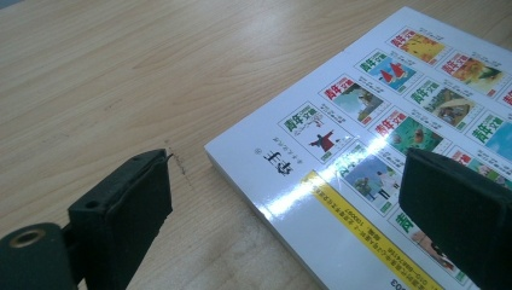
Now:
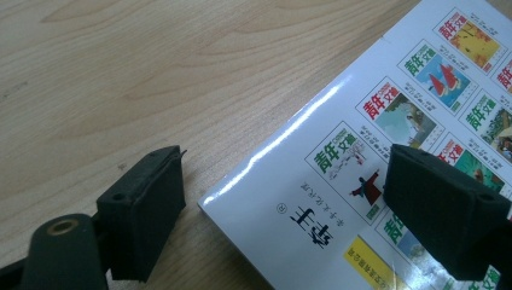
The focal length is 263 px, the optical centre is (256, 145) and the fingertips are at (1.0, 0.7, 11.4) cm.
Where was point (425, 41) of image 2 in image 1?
[378, 49]
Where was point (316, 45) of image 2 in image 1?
[302, 64]
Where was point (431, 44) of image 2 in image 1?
[383, 50]
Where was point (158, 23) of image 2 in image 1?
[197, 62]
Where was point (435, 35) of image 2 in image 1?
[387, 45]
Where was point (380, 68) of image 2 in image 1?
[340, 69]
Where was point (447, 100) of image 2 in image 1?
[394, 85]
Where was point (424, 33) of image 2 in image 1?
[378, 44]
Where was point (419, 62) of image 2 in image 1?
[372, 63]
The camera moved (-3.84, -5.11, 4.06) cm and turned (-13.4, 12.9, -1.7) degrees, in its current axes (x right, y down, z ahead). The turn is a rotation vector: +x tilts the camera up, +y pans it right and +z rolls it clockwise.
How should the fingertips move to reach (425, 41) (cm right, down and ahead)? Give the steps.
Same point in image 1: (378, 49)
Lens distortion: small
Corrected for the turn = (378, 49) rotated by (13.4, -12.9, 1.7) degrees = (325, -14)
Disparity in x = 325 - 425 = -100 px
Pixels from centre = 325 - 256 = 69 px
Depth = (focal length * move right - pixels from centre * move ahead) / disparity = (263 * (-3.84) - 69 * 4.06) / (-100) = (-1009.92 - 280.14) / (-100) = -1290.06 / (-100) = 12.9 cm
Right of the camera = (x - centre x) * depth / focal length = (425 - 256) * 12.9 / 263 = 8.3 cm
Down from the camera = (y - centre y) * depth / focal length = (41 - 145) * 12.9 / 263 = -5.1 cm
Offset = (right, down, depth) - fingertips = (8.3, -5.1, 12.9) - (1.0, 0.7, 11.4) = (7.3, -5.8, 1.5) cm
Between the fingers? no
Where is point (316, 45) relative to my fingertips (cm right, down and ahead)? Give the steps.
Same point in image 1: (302, 64)
Lens distortion: small
Corrected for the turn = (302, 64) rotated by (13.4, -12.9, 1.7) degrees = (247, -8)
Disparity in x = 247 - 316 = -69 px
Pixels from centre = 247 - 256 = -9 px
Depth = (focal length * move right - pixels from centre * move ahead) / disparity = (263 * (-3.84) - (-9) * 4.06) / (-69) = (-1009.92 - (-36.54)) / (-69) = -973.38 / (-69) = 14.1 cm
Right of the camera = (x - centre x) * depth / focal length = (316 - 256) * 14.1 / 263 = 3.2 cm
Down from the camera = (y - centre y) * depth / focal length = (45 - 145) * 14.1 / 263 = -5.4 cm
Offset = (right, down, depth) - fingertips = (3.2, -5.4, 14.1) - (1.0, 0.7, 11.4) = (2.2, -6.1, 2.7) cm
Between the fingers? no
